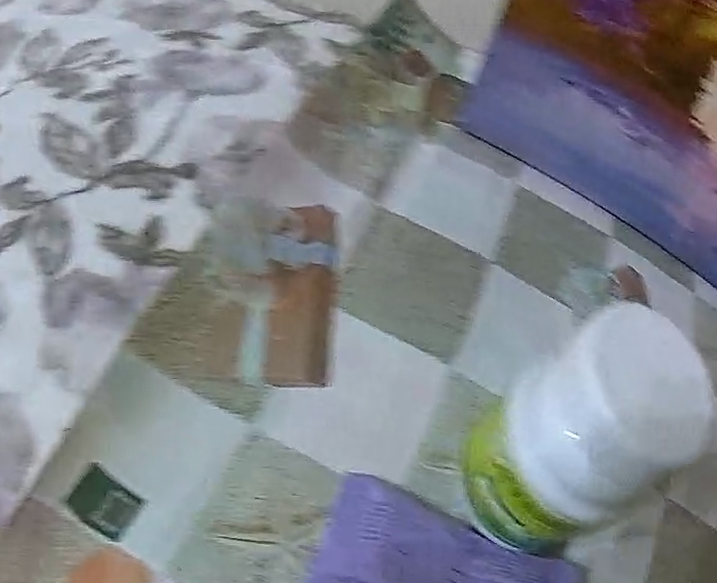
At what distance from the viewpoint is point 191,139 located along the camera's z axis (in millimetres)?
318

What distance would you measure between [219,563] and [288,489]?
3.8cm

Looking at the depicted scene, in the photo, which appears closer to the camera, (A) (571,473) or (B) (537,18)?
(A) (571,473)

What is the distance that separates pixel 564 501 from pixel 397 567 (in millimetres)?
63

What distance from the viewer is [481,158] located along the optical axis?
0.358m

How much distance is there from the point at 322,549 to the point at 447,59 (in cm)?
32.5

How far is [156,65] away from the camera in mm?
350

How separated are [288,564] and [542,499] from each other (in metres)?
0.095

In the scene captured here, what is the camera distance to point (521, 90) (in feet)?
1.109

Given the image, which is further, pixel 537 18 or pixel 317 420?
pixel 537 18

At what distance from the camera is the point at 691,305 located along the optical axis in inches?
13.30

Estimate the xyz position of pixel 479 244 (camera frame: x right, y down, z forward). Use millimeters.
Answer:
(62, -25, 319)

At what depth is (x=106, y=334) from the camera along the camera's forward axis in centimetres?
24.6

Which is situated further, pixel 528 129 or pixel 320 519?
pixel 528 129

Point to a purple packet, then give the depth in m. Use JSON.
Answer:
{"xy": [430, 579], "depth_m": 0.205}

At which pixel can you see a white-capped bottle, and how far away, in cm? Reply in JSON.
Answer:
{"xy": [584, 420], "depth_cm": 16.5}

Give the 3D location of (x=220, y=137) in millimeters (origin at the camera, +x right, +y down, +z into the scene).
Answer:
(-69, -83, 322)

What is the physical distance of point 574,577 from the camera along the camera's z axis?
22.1 cm

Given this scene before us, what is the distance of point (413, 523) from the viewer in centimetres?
21.9
